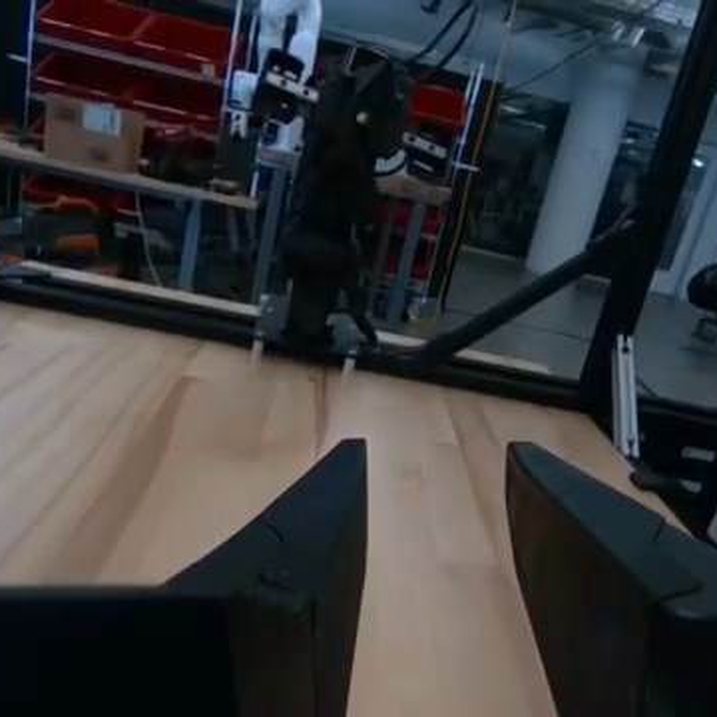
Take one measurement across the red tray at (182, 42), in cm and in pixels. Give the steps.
True span ≈ 54.0 cm
Edge pixels: (137, 34), (229, 56)
Apparent span = √((229 - 137)² + (56 - 34)²) = 95 px
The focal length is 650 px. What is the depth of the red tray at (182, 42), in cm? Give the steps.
Depth = focal length × true span / apparent span = 650 × 54.0 / 95 = 369.5 cm
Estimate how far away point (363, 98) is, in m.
0.531
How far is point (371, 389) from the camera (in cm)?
72.1
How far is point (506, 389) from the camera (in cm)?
80.1
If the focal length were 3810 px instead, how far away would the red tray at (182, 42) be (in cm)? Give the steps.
Depth = focal length × true span / apparent span = 3810 × 54.0 / 95 = 2165.7 cm
